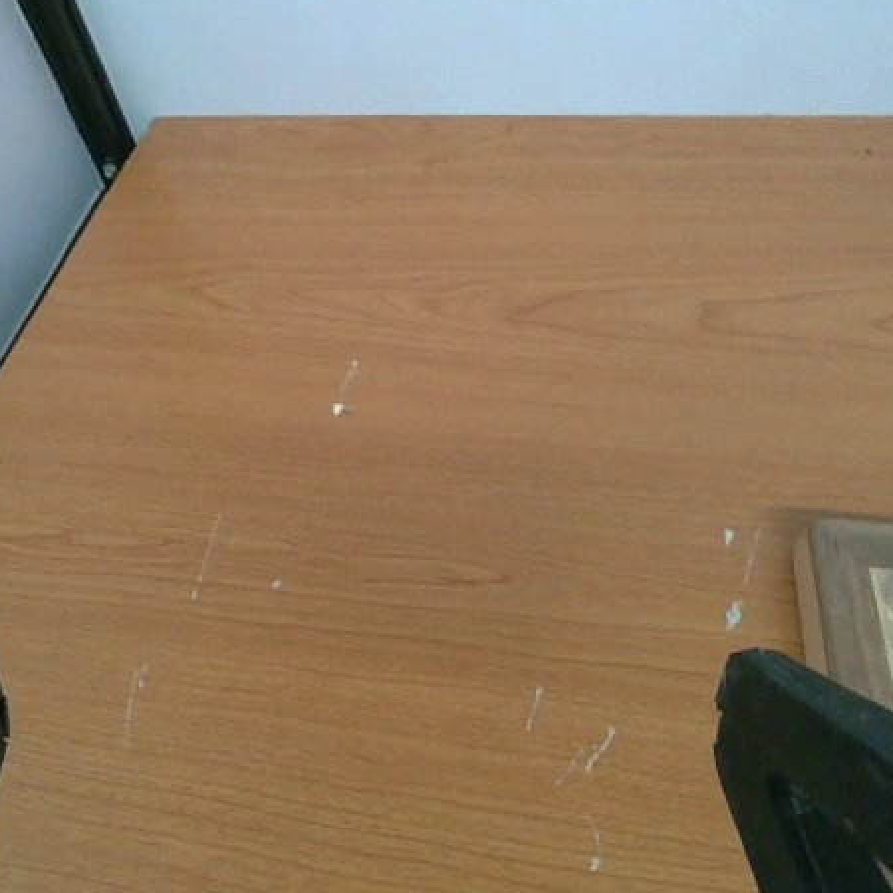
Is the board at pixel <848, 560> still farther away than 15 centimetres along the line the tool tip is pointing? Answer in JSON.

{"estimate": true}

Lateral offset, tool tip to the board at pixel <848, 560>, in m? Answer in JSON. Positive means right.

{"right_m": 0.20}

